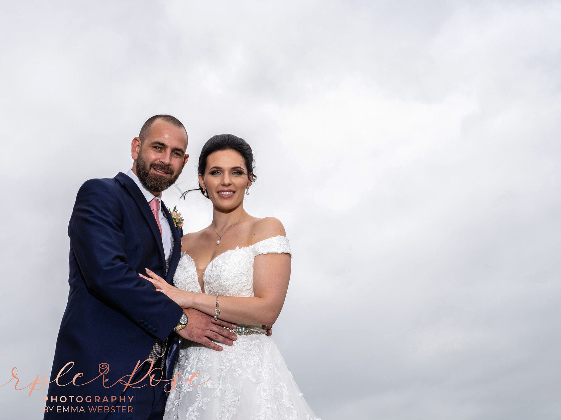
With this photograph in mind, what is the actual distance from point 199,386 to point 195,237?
1668 mm

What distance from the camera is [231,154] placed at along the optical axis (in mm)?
5047

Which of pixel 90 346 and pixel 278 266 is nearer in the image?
pixel 90 346

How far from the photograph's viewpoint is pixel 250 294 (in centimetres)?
444

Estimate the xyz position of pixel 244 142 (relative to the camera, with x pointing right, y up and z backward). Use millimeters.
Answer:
(-388, 732, -5135)

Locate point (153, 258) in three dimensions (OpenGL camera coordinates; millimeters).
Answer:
(-1138, -429, -4204)

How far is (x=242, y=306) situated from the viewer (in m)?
4.12

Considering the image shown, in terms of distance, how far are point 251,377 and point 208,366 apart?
1.32 ft

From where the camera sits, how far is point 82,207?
13.0 feet

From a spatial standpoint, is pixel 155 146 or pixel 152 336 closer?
pixel 152 336

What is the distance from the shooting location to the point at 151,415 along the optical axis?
3.96m

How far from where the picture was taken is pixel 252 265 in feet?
14.7

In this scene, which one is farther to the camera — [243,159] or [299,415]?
[243,159]

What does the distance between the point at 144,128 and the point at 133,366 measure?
7.70ft

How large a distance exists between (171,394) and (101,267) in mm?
1385

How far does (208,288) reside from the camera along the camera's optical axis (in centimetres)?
448

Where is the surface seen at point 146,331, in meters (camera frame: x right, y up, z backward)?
(-1.10, -1.00, -3.86)

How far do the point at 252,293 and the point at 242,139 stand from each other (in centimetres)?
171

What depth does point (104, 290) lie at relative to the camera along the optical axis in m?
3.65

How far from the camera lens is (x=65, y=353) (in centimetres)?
375

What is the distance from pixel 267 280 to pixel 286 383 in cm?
95
